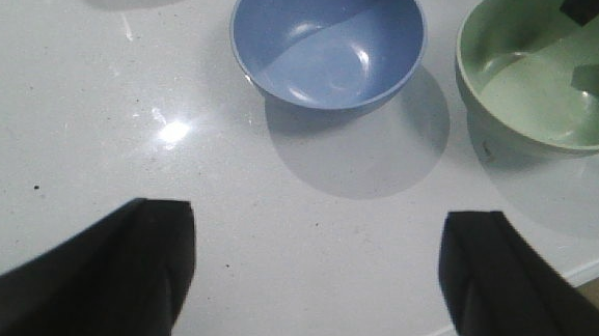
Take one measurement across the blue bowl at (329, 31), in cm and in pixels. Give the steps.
Actual span ≈ 13.1 cm
Opposite edges: (232, 32), (425, 32)
Apparent span = 425 − 232 = 193 px
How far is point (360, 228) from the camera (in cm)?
33.7
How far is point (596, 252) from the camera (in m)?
0.33
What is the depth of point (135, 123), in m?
0.37
